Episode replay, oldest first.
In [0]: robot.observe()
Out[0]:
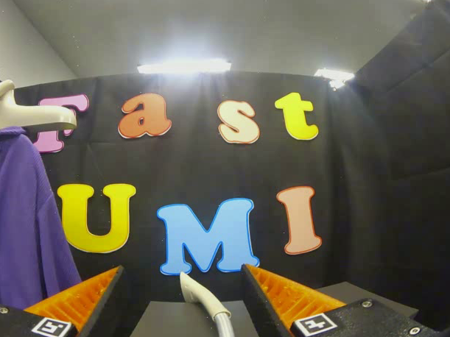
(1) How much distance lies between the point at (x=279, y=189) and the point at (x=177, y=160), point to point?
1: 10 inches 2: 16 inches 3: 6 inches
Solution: 2
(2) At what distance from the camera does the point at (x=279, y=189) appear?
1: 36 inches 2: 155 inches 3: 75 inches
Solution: 1
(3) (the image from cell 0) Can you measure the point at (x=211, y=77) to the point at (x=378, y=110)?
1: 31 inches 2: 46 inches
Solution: 1
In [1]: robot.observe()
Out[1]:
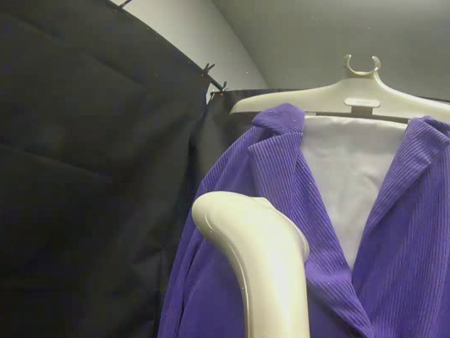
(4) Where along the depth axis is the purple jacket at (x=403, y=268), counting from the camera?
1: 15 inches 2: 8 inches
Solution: 2
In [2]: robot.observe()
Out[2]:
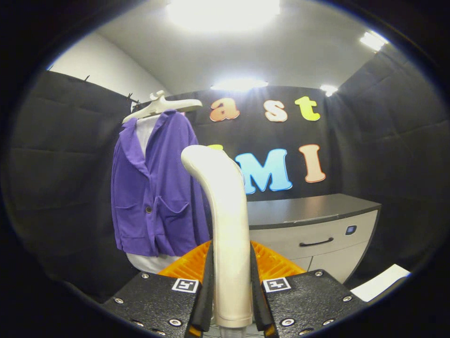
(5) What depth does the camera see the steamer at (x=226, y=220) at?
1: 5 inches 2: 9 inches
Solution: 1
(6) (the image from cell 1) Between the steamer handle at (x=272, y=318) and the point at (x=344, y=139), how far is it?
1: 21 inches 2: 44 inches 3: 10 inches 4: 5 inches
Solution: 3
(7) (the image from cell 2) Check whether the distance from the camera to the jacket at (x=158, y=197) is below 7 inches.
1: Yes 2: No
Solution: 2
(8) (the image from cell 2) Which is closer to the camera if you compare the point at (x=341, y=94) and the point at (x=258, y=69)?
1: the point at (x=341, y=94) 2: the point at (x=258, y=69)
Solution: 1
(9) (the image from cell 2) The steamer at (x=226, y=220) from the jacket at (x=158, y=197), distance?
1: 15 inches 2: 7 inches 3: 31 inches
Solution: 1
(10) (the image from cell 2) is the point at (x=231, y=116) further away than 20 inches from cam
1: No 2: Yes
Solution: 2
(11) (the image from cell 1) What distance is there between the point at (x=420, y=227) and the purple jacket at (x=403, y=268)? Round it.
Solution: 2 inches.
